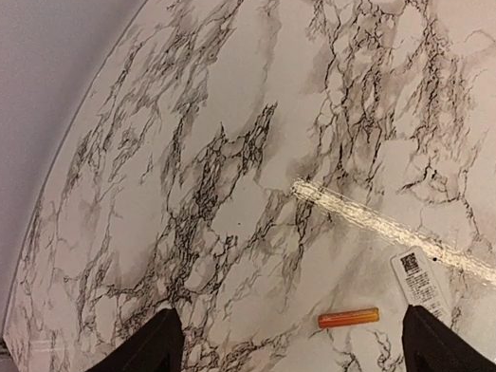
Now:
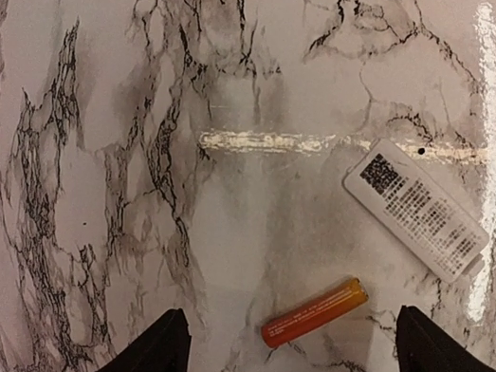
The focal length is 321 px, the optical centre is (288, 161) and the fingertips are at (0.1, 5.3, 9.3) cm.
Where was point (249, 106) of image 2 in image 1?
[362, 205]
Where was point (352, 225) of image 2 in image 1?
[386, 281]
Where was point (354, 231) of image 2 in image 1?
[386, 284]
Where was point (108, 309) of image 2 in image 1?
[228, 276]
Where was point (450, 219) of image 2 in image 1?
[434, 297]
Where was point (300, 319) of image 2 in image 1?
[341, 316]
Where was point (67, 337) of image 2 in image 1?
[181, 282]
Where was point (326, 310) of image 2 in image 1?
[356, 318]
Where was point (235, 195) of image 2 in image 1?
[336, 245]
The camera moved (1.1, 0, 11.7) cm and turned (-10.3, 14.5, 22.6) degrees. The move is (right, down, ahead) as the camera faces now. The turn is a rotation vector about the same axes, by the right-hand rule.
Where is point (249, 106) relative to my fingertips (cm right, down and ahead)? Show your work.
In image 1: (362, 205)
Lens distortion: too large to triangulate
Depth by eye ≈ 12.3 cm
Right of the camera = (x − centre x) × depth ÷ focal length = (249 − 288) × 12.3 ÷ 321 = -1.5 cm
Down from the camera = (y − centre y) × depth ÷ focal length = (106 − 161) × 12.3 ÷ 321 = -2.1 cm
From the fingertips = (right, down, depth) − fingertips = (-1.5, -2.1, 12.3) − (0.1, 5.3, 9.3) = (-1.6, -7.4, 3.0) cm
If I closed now, would that point be between the fingertips? no
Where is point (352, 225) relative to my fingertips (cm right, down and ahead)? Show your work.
In image 1: (386, 281)
Lens distortion: too large to triangulate
Depth by eye ≈ 11.5 cm
Right of the camera = (x − centre x) × depth ÷ focal length = (352 − 288) × 11.5 ÷ 321 = 2.3 cm
Down from the camera = (y − centre y) × depth ÷ focal length = (225 − 161) × 11.5 ÷ 321 = 2.3 cm
From the fingertips = (right, down, depth) − fingertips = (2.3, 2.3, 11.5) − (0.1, 5.3, 9.3) = (2.2, -3.0, 2.2) cm
If I closed now, would that point be between the fingertips? no
